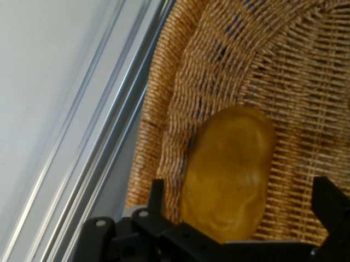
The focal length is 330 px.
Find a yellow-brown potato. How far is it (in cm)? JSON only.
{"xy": [229, 174], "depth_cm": 21.1}
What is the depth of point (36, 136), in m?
0.363
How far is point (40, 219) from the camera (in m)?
0.355
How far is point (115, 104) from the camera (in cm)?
33.8
